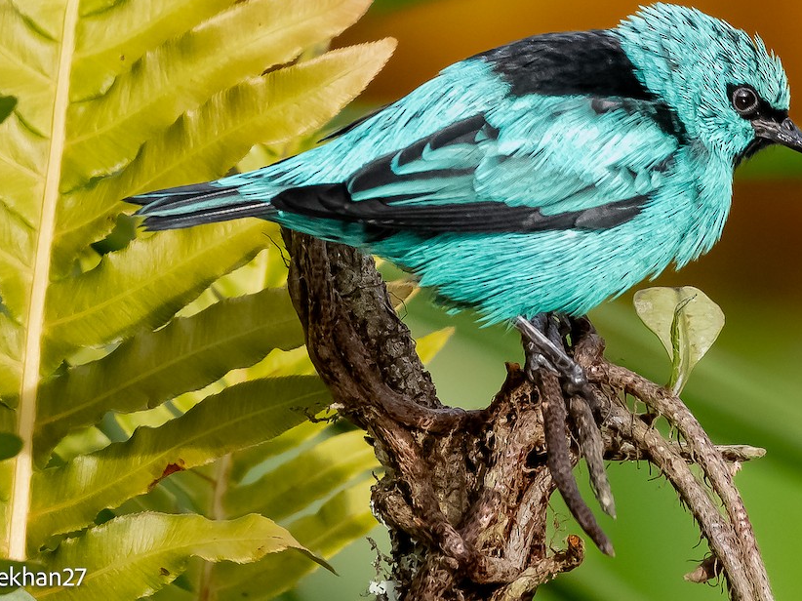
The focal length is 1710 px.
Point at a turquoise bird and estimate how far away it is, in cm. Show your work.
Location: (536, 164)
Endpoints: (152, 229), (784, 112)
Span in pixels = sqrt((784 - 152)^2 + (229 - 112)^2) = 643 px
Actual span ≈ 11.0 cm
Depth = focal length * actual span / span in pixels = 1710 * 11.0 / 643 = 29.3 cm
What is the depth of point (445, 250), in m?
0.289
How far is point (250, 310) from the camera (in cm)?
26.1
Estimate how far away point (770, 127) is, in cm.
32.5
